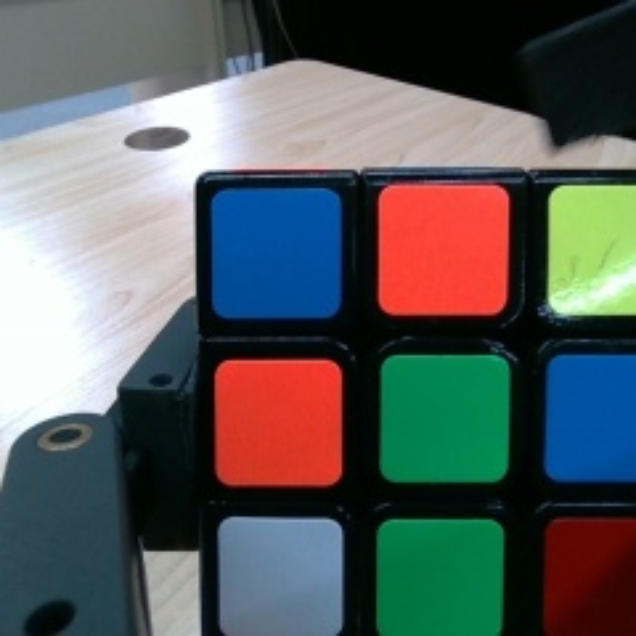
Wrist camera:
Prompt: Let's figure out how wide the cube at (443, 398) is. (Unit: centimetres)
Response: 1.5

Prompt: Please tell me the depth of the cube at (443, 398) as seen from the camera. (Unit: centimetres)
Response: 6.8

